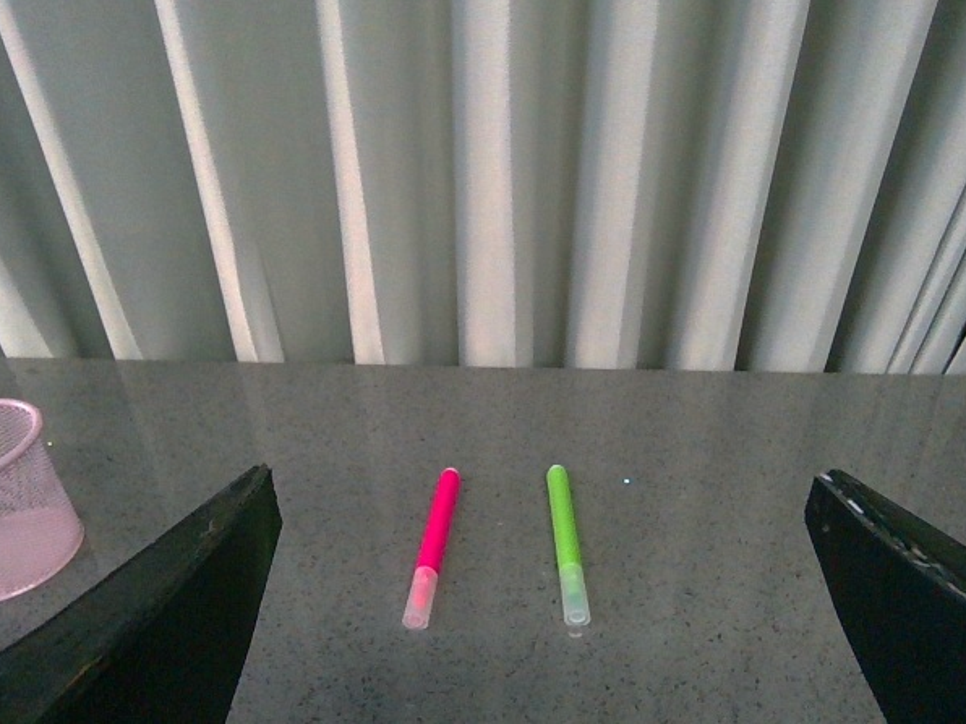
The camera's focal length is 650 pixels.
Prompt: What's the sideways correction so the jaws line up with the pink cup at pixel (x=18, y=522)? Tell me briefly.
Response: Just about 29.1 cm to the left.

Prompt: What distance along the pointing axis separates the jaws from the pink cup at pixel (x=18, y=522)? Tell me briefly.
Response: 20.7 cm or so.

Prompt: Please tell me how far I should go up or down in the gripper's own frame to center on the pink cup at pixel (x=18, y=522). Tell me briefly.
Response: Go 22.2 cm down.

